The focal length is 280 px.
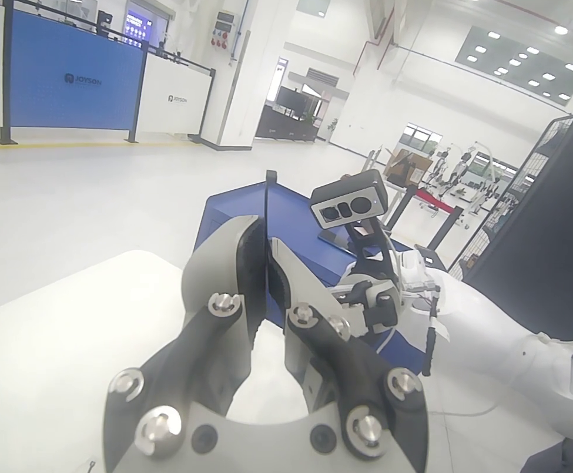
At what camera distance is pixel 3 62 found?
2.00 m

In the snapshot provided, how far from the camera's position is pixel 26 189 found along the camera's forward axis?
1.79m

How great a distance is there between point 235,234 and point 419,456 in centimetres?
8.9

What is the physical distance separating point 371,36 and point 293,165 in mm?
3731

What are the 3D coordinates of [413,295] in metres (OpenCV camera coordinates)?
(0.136, 0.063, 0.305)

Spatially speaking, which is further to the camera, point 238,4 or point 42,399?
point 238,4

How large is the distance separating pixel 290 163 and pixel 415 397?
17.081 ft

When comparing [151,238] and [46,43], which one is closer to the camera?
[151,238]

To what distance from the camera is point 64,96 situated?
2530 mm

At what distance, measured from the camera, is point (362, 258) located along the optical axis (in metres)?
0.30

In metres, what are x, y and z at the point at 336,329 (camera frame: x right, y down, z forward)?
(0.015, 0.029, 0.087)

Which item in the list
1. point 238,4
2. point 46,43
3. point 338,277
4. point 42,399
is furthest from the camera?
point 238,4

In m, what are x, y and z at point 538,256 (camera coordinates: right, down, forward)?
(1.378, 0.109, 1.545)

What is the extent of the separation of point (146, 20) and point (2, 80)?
124.33 inches

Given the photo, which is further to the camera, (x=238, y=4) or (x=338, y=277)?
(x=238, y=4)

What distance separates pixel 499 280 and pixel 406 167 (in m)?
1.47

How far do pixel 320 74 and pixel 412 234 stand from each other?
4.50 meters

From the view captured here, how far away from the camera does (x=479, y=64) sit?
18.462ft

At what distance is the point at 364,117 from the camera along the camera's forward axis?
6585mm

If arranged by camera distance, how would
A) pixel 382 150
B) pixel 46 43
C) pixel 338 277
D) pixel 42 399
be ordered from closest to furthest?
pixel 42 399 < pixel 338 277 < pixel 46 43 < pixel 382 150

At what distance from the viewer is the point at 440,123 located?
6.10 m

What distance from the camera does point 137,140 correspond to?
3.58 m

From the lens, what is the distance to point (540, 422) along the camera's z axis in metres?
1.74
